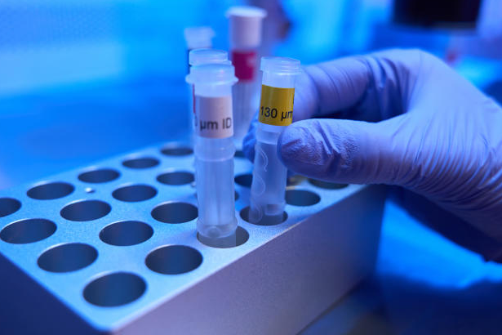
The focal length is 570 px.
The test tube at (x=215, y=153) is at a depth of 21.3cm.
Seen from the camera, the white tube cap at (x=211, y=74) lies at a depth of 19.9cm.
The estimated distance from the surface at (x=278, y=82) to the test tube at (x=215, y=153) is 3.8cm.
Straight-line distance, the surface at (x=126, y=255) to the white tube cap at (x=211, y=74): 7.5cm.
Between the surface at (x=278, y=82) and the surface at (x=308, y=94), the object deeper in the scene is the surface at (x=308, y=94).
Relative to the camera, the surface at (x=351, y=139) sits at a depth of 23.2cm.
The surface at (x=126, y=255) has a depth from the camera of 21.2cm.
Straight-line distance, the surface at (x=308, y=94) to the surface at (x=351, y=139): 5.3cm.
